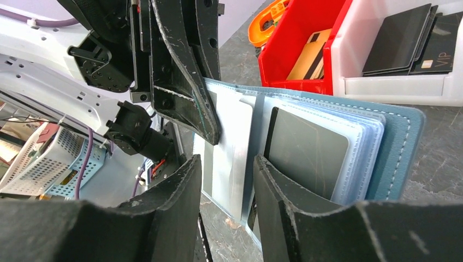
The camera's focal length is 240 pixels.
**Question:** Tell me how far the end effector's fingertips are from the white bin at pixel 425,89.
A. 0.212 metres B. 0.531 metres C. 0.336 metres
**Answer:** A

